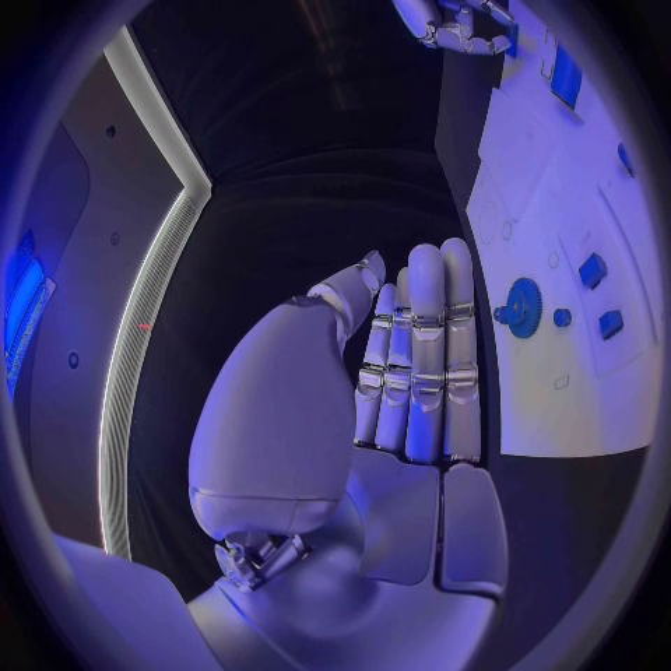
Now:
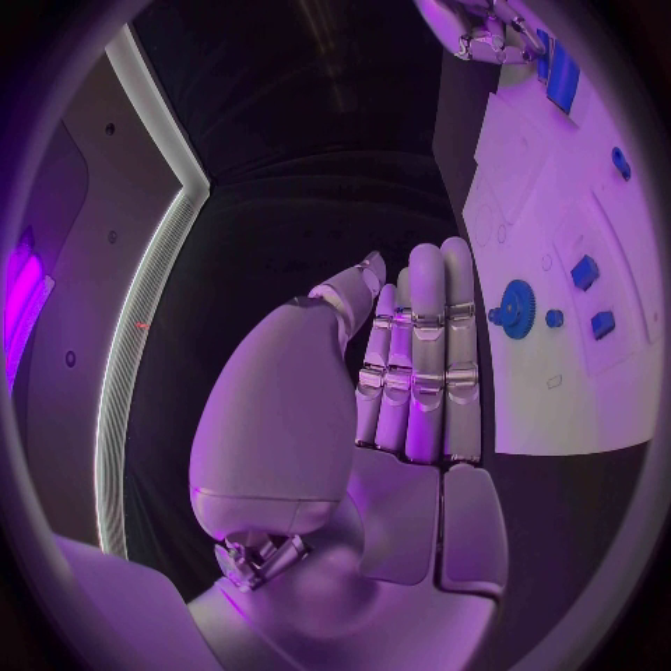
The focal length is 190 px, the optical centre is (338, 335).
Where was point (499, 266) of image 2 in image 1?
[505, 264]
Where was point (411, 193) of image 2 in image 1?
[414, 191]
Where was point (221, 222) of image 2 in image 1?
[223, 223]
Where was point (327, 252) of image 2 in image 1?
[330, 251]
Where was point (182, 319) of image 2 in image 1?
[184, 320]
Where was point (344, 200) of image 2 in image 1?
[346, 198]
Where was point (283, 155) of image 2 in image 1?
[284, 155]
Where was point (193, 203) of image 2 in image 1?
[195, 204]
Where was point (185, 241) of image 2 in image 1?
[187, 241]
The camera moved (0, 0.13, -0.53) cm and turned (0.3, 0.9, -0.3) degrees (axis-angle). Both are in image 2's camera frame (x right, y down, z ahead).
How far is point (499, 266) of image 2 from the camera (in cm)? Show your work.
Match in image 1: (505, 264)
Lens distortion: too large to triangulate
Estimated depth: about 21.9 cm
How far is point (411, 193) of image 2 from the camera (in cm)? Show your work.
Match in image 1: (414, 191)
Lens distortion: too large to triangulate
Estimated depth: about 66.1 cm
